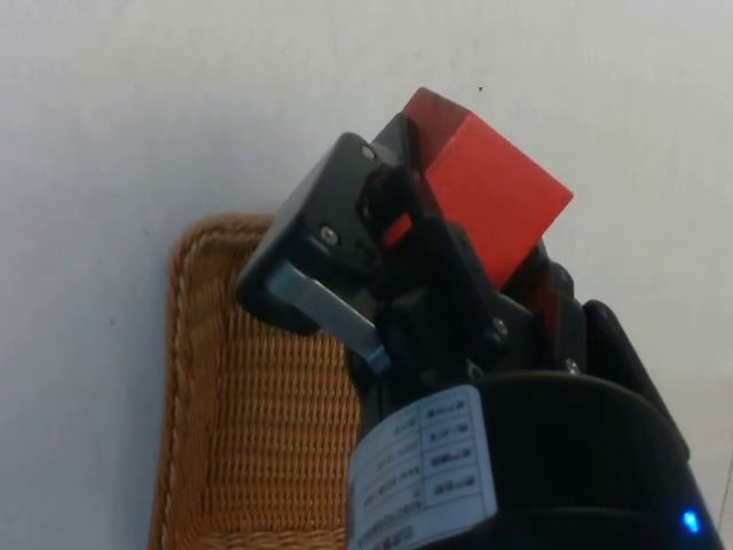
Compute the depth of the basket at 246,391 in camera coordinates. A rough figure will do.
0.49 meters
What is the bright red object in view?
It is a red block held in your gripper.
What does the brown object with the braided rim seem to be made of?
Woven wicker or rattan
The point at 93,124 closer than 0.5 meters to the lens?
yes
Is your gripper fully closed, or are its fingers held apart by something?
Partly open, held apart by an object
